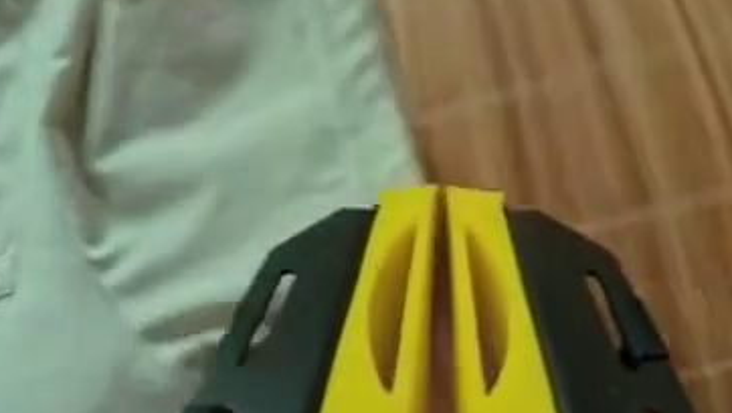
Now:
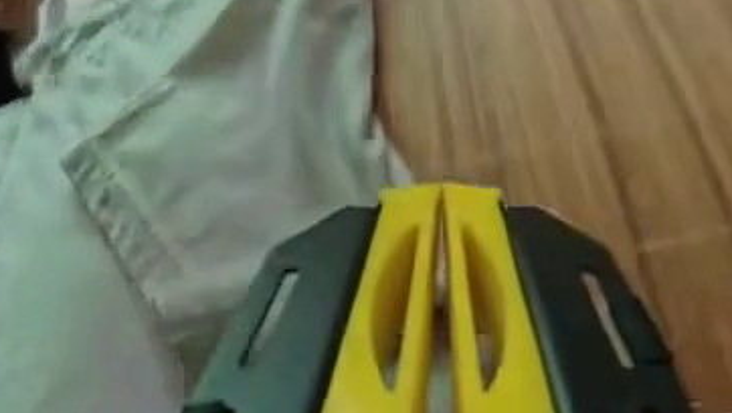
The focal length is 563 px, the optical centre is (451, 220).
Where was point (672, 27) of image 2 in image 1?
[438, 145]
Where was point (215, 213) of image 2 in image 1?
[42, 345]
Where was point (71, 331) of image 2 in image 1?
out of view
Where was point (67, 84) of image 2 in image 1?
out of view
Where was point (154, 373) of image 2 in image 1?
out of view
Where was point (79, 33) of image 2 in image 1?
out of view
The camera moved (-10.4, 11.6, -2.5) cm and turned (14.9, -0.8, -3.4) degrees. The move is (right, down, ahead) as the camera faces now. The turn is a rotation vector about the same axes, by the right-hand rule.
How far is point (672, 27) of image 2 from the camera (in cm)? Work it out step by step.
Same point in image 1: (438, 145)
Lens distortion: too large to triangulate
Depth ≈ 24.1 cm
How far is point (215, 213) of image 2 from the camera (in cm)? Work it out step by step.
Same point in image 1: (42, 345)
Lens distortion: too large to triangulate
Depth ≈ 24.9 cm
